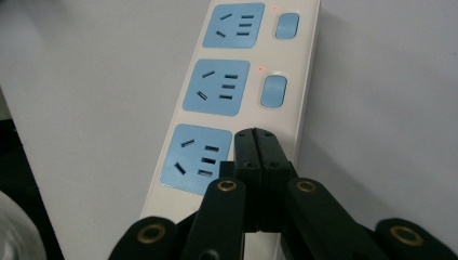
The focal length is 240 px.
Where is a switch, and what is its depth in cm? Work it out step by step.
Position in the image: (272, 98)
Edges: (264, 89), (284, 93)
Size in pixels = √((284 - 264)² + (93 - 89)²) = 20 px
Real size ≈ 1.0 cm
Distance from the camera = focal length · real size / size in pixels = 240 · 1.0 / 20 = 12.0 cm
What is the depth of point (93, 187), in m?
0.170
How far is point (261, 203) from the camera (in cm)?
7.5
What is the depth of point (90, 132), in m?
0.190
